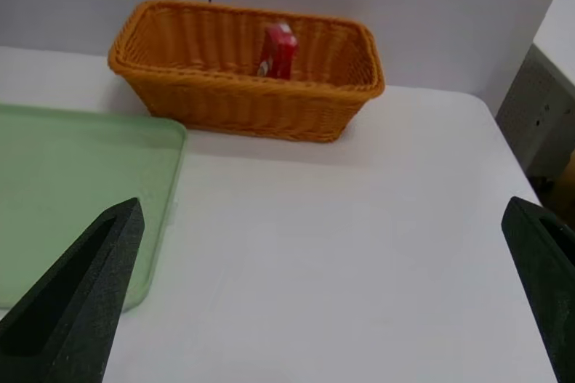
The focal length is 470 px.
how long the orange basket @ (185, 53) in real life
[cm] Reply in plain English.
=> My estimate is 28.3 cm.
